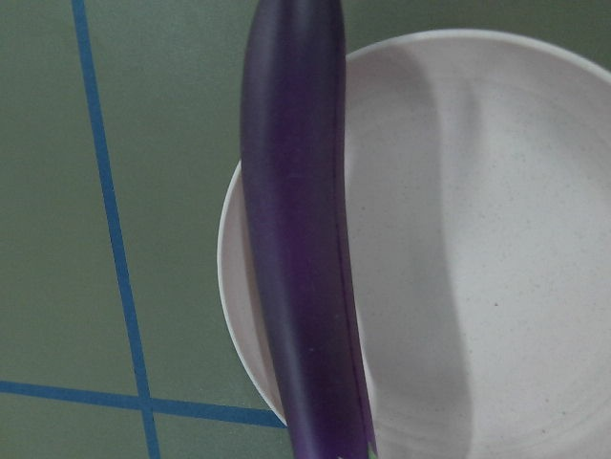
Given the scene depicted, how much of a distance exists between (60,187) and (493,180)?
0.28 m

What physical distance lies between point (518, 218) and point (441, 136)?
48 millimetres

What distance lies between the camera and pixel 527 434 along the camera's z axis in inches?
7.86

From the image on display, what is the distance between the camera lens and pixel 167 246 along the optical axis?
0.28m

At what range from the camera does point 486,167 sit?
7.53 inches

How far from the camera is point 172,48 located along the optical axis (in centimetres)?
25.2

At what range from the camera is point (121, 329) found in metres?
0.30

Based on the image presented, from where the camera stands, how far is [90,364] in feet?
1.05

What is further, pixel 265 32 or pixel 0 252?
pixel 0 252

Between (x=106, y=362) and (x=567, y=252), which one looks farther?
(x=106, y=362)

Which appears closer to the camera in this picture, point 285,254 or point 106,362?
point 285,254

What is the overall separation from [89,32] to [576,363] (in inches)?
12.63

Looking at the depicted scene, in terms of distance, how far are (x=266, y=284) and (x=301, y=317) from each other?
2.0cm

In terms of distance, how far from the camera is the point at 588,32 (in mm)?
174

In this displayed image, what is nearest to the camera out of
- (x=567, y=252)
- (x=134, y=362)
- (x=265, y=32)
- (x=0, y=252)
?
(x=265, y=32)

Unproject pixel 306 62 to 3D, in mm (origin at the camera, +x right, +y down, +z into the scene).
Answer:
(1, -61, 159)

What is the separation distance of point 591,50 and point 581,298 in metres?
0.10

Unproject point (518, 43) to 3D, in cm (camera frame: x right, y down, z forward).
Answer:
(7.6, -6.7, 15.8)

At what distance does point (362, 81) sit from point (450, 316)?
11.4cm

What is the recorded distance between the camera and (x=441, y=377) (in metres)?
0.21

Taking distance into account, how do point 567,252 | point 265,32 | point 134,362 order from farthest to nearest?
point 134,362 > point 567,252 > point 265,32

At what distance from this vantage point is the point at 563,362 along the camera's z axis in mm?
191

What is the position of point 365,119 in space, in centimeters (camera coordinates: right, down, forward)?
(2.8, -5.2, 20.6)
